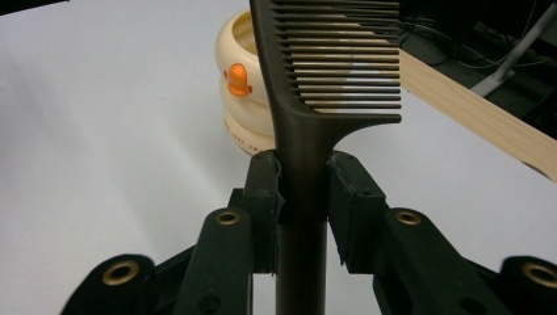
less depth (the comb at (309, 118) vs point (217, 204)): the comb at (309, 118)
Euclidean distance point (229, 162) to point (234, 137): 2.3 centimetres
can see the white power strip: no
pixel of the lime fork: can't see any lime fork
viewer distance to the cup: 20.6 centimetres
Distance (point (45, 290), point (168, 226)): 8.4 centimetres
